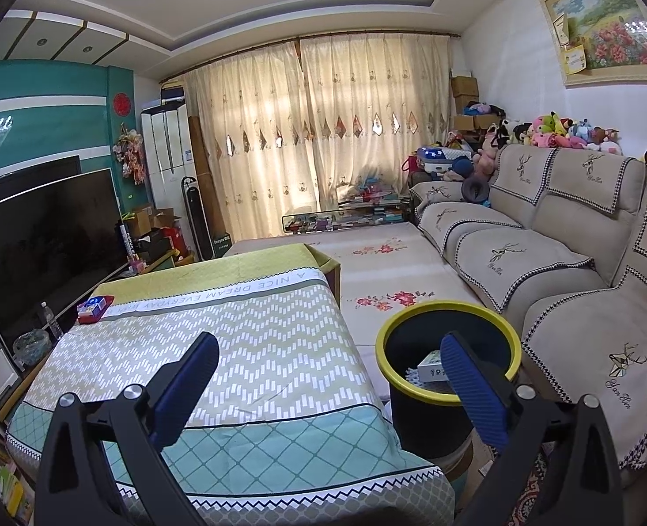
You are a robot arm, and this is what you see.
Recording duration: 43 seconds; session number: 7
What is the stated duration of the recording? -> The stated duration of the recording is 43 seconds.
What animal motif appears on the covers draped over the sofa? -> The sofa covers bear a motif of a deer with antlers.
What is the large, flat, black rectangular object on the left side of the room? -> A television
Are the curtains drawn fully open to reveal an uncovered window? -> No, the curtains are drawn closed across the window.
what depth is the spot at (429,366) at
(in millimeters) -> Maybe 401 mm.
